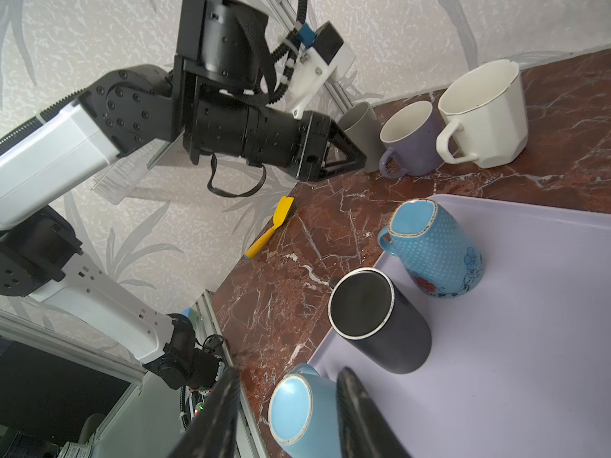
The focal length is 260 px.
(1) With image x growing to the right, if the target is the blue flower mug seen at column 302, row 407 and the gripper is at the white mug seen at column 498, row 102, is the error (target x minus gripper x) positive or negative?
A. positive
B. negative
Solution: B.
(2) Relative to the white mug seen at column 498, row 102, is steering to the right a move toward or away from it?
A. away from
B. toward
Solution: B.
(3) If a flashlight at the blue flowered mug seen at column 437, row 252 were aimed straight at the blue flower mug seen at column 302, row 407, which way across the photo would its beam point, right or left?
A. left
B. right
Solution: A.
